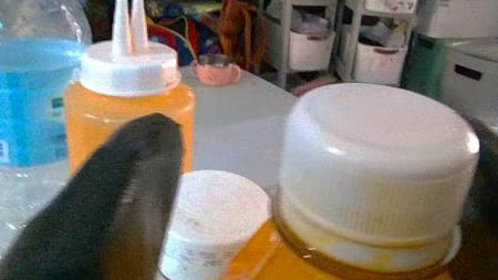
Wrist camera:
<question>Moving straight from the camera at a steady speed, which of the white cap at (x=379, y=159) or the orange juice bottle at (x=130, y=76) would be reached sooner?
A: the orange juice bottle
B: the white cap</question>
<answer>B</answer>
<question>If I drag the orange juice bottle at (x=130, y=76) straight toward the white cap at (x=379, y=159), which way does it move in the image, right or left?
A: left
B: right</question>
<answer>B</answer>
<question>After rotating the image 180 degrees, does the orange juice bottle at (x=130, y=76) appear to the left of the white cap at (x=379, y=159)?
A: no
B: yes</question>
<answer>A</answer>
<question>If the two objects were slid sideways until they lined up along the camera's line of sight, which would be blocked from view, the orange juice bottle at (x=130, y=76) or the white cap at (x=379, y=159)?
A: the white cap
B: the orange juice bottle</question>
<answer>B</answer>
